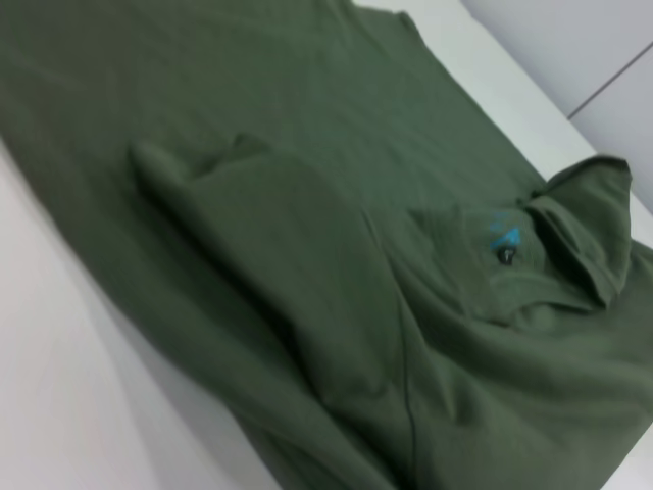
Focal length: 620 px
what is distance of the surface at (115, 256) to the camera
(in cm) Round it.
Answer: 23 centimeters
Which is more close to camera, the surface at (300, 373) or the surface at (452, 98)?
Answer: the surface at (300, 373)
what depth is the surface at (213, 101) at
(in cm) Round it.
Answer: 34 centimeters
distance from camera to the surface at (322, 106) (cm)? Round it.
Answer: 42 centimeters
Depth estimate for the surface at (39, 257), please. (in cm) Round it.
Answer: 21 centimeters
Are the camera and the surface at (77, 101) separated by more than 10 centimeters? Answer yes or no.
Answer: yes
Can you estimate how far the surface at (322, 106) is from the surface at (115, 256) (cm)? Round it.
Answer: 23 centimeters
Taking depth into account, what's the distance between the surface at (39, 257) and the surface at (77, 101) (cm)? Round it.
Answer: 9 centimeters
